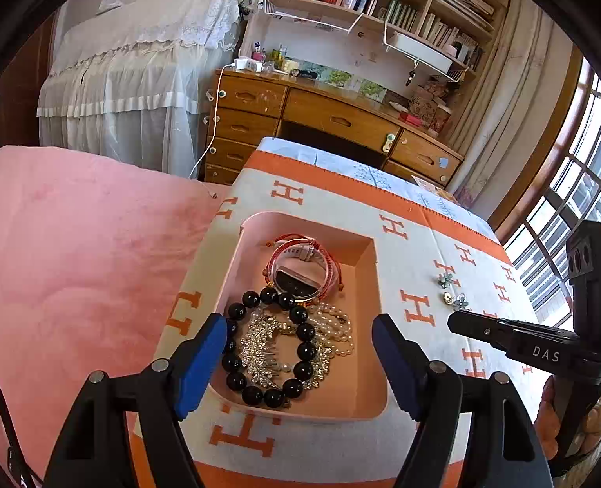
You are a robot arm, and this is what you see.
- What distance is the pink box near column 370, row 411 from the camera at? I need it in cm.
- 13.7 cm.
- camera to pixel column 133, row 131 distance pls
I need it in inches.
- 35.8 in.
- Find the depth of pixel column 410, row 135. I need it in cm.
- 88.6 cm.
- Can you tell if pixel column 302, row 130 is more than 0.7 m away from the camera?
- Yes.
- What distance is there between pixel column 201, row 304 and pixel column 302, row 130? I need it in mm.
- 1010 mm.
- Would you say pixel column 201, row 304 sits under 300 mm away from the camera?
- Yes.
